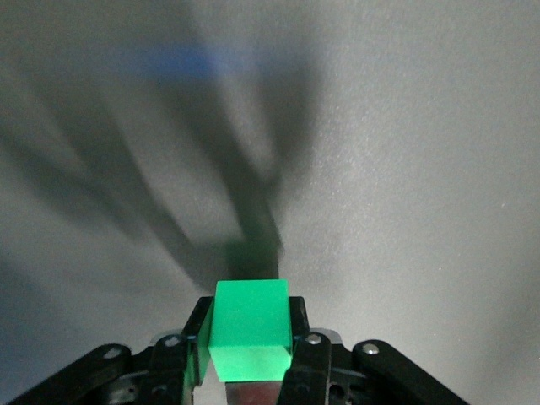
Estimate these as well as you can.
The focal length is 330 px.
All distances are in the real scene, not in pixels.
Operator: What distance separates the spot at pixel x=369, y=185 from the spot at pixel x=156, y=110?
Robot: 9.1 cm
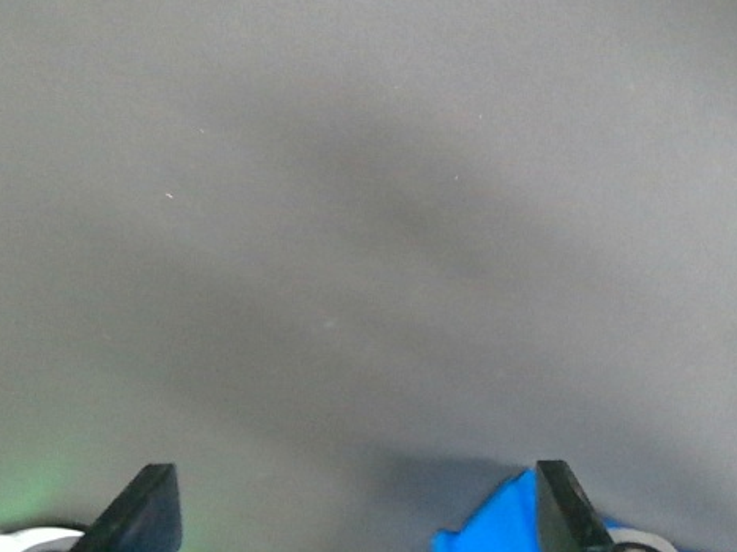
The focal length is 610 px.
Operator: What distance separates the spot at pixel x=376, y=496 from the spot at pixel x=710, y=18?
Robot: 49.6 cm
